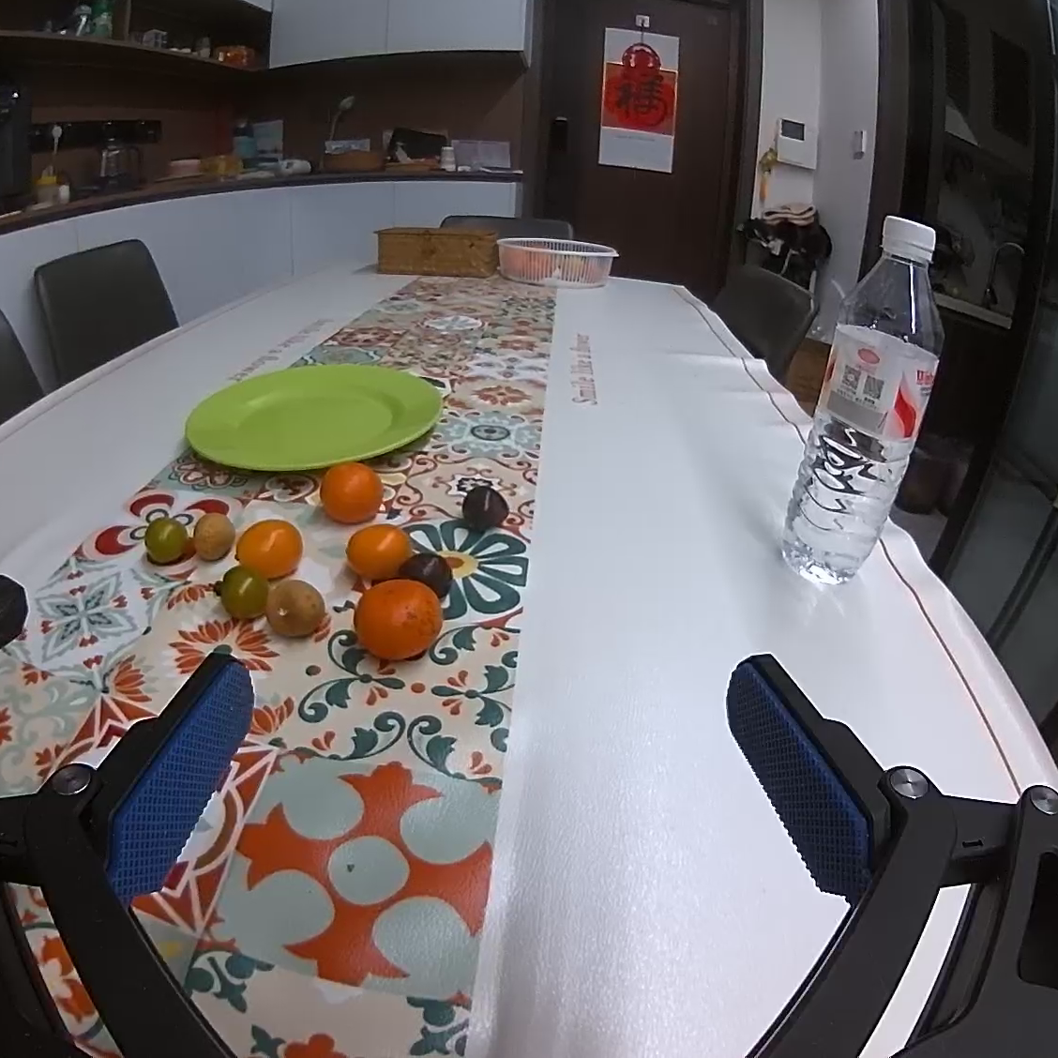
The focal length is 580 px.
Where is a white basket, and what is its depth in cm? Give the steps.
Position in the image: (531, 260)
Endpoints: (498, 257), (610, 268)
Size in pixels = √((610 − 498)² + (268 − 257)²) = 113 px
Real size ≈ 23.7 cm
Distance from the camera = focal length × real size / size in pixels = 580 × 23.7 / 113 = 121.6 cm
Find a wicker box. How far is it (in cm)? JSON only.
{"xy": [406, 251], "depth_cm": 118.2}
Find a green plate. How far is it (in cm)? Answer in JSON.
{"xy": [318, 416], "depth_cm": 49.0}
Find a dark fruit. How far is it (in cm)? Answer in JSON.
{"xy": [427, 568], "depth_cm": 28.9}
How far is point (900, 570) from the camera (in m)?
0.329
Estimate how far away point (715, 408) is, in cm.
57.0
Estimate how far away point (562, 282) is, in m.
1.144
